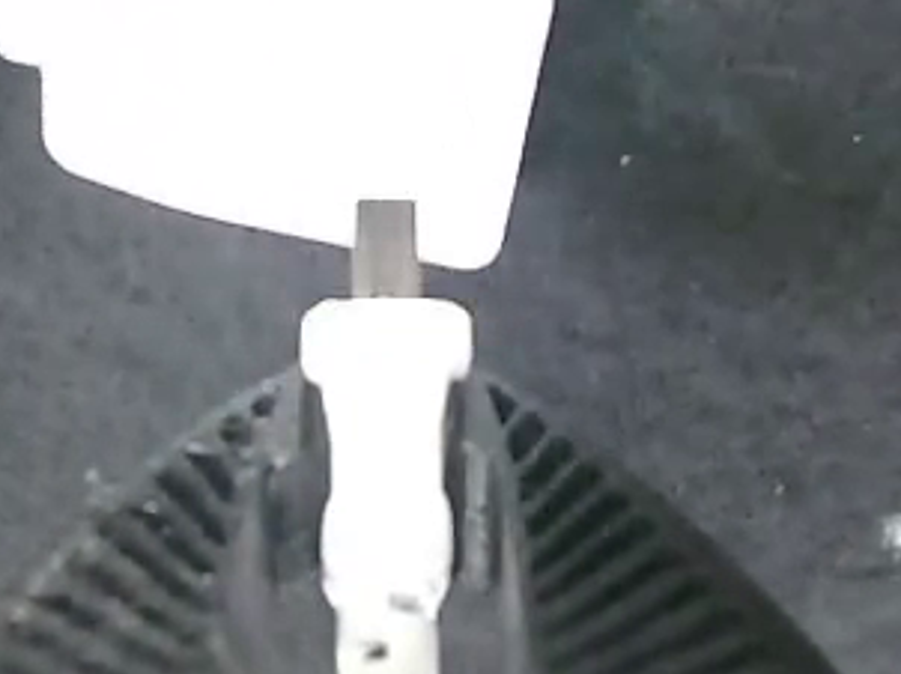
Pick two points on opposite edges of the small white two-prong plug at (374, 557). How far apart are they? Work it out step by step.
True size ≈ 1.2 cm
Edges: (320, 557), (454, 557)
Size in pixels = 454 − 320 = 134 px
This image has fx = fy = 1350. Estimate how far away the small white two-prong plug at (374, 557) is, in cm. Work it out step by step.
Depth = focal length × true size / size in pixels = 1350 × 1.2 / 134 = 12.1 cm
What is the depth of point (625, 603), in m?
0.099
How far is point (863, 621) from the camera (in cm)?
19.7
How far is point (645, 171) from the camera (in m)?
0.154
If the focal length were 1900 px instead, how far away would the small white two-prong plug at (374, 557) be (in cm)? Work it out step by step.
Depth = focal length × true size / size in pixels = 1900 × 1.2 / 134 = 17.0 cm
